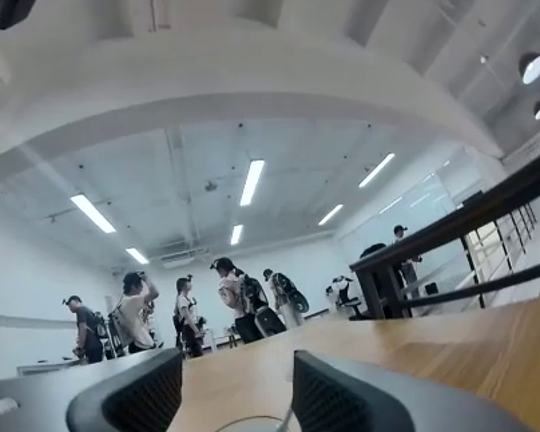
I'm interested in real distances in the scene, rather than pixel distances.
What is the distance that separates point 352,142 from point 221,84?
3711 millimetres

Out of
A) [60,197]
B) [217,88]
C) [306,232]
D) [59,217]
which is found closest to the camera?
[217,88]

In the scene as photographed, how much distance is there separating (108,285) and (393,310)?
5949 mm

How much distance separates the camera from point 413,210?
3885 mm

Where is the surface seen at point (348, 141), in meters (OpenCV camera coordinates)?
(1.607, -1.555, 4.086)

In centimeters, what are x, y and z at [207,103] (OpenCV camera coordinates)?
(-34.0, -66.4, 109.6)

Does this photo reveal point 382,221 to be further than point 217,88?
Yes

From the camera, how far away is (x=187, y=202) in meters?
3.739

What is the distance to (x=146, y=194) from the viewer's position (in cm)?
310.4

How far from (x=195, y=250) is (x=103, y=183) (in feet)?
9.479

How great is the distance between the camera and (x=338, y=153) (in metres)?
4.328

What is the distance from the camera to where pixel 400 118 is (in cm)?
177.6

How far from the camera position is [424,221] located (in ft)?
11.931

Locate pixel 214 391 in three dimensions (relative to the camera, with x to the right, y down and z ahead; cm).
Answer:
(-13.8, 46.6, 39.9)

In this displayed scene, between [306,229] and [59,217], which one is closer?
[59,217]

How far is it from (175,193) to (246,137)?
5.129 ft

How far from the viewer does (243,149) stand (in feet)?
11.078

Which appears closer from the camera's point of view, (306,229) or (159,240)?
(159,240)

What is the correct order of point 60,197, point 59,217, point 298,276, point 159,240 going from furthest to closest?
point 298,276
point 159,240
point 59,217
point 60,197

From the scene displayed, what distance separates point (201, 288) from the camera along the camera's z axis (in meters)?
4.612

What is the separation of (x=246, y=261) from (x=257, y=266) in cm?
31.1

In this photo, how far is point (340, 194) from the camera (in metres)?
5.692

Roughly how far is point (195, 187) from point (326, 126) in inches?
103.52
